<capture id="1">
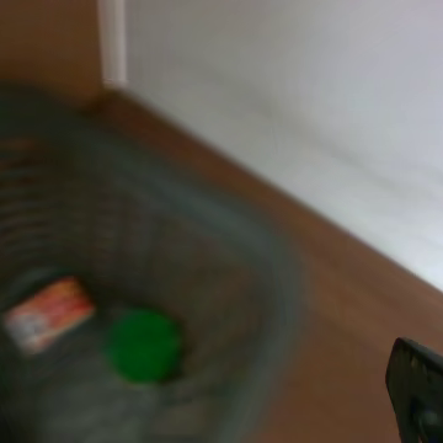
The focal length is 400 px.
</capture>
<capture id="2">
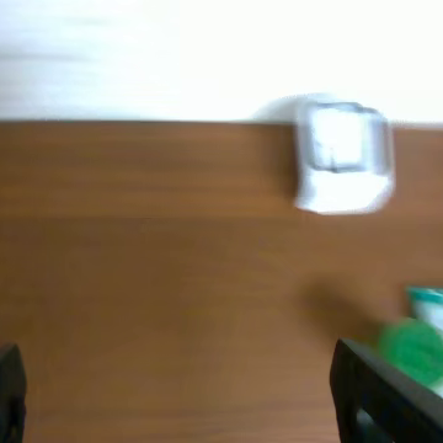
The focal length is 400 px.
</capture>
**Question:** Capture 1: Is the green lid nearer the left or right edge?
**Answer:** left

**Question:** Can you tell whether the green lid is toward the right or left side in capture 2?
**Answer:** right

